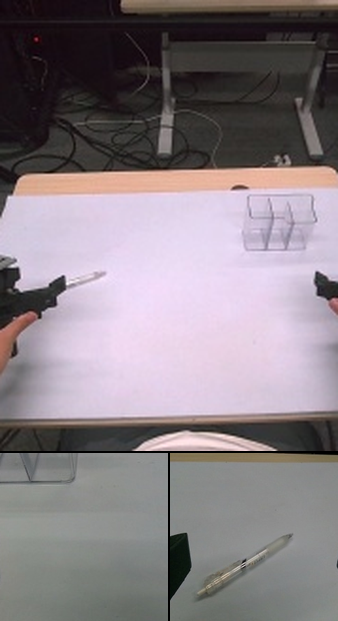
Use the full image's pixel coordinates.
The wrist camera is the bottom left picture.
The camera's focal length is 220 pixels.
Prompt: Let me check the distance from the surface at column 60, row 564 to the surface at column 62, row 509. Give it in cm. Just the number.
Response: 5.4

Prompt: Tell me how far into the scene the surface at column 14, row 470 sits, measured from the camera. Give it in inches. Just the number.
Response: 8.0

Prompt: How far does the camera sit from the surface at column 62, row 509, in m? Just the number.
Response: 0.192

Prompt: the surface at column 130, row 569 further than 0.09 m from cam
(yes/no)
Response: yes

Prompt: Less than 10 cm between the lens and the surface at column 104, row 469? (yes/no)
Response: no

